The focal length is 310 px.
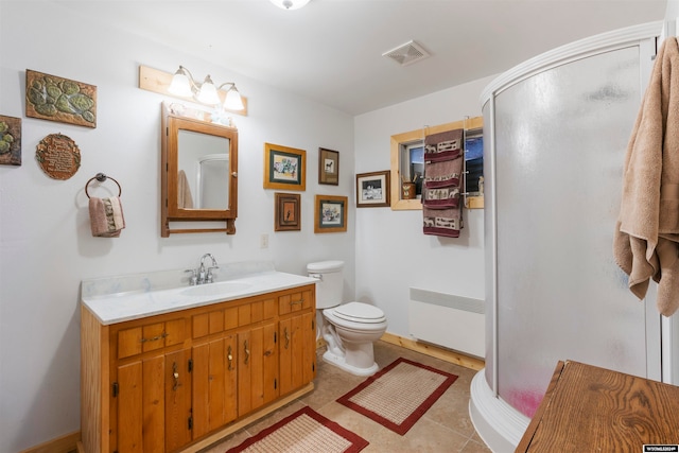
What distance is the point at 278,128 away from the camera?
2.61 meters

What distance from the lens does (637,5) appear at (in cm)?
157

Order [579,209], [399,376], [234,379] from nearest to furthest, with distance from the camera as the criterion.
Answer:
1. [579,209]
2. [234,379]
3. [399,376]

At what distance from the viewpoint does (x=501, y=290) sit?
170cm

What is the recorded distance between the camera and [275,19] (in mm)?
1717

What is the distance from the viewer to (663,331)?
1187 millimetres

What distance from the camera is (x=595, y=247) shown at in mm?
1320

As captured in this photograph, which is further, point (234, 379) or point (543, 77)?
point (234, 379)

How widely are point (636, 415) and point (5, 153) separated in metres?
2.46

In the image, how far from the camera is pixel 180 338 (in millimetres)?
1550

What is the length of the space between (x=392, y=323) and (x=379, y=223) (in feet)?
3.28

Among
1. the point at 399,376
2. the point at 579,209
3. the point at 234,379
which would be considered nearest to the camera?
the point at 579,209

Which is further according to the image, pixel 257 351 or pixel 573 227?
pixel 257 351

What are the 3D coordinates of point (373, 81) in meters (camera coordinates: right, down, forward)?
(0.28, -1.18, 2.50)

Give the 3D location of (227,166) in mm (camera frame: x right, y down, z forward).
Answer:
(-814, -440, 2238)

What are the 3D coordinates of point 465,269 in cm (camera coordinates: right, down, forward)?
(104, 36, 254)

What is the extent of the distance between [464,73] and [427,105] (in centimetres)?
45

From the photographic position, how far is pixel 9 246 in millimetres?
1484

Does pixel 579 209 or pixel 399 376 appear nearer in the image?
pixel 579 209

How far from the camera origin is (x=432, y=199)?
101 inches

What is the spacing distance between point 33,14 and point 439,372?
3344 mm

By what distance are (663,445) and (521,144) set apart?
1350 millimetres

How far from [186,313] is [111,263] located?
0.61 metres
